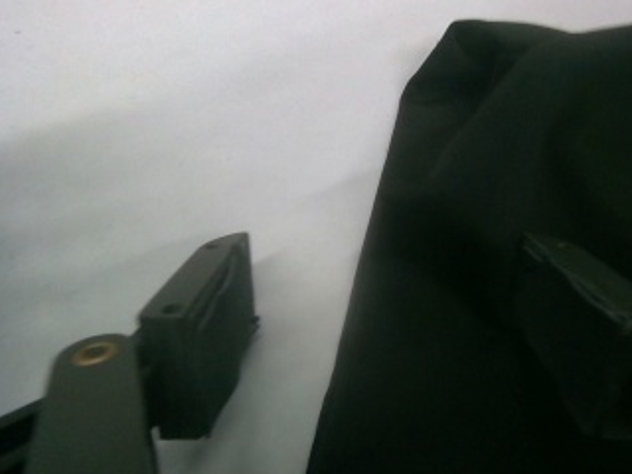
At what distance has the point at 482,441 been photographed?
82mm

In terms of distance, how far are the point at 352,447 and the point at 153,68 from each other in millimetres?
121

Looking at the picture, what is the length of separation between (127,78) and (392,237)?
0.312 ft

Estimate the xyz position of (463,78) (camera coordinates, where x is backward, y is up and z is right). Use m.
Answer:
(-0.127, 0.048, 0.045)

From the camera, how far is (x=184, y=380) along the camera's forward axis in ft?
0.217

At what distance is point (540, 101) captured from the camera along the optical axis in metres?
0.119

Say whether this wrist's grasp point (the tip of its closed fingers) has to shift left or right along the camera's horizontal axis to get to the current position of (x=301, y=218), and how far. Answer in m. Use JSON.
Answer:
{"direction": "left", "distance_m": 0.020}

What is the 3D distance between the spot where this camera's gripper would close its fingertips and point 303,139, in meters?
0.044

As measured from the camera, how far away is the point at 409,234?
0.099 metres

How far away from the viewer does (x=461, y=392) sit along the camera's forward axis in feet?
0.282

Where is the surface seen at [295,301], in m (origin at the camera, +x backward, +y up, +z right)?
(-0.109, -0.016, -0.005)

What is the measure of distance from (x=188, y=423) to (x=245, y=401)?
0.032 metres

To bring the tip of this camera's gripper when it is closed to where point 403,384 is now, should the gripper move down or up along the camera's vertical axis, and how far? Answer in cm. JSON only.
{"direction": "down", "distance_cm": 2.3}

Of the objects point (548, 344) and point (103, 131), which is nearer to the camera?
point (548, 344)

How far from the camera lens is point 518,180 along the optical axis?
10.8cm

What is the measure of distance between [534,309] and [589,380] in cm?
1.8

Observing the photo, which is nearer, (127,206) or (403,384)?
(403,384)

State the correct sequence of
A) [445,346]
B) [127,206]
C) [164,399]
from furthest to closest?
1. [127,206]
2. [445,346]
3. [164,399]

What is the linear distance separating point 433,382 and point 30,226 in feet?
0.347

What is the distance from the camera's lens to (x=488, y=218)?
0.100 meters

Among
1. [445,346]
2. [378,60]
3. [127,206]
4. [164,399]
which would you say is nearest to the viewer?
[164,399]

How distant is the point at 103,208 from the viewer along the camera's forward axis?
0.116 meters

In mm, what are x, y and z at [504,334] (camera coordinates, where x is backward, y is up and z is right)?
(-91, -21, 41)

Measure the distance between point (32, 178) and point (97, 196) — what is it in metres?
0.018

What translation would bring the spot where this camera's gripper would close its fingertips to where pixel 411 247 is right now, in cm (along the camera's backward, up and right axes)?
(1.4, 0.5, 0.6)

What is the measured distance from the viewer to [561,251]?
0.083 meters

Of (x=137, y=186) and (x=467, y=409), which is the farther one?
(x=137, y=186)
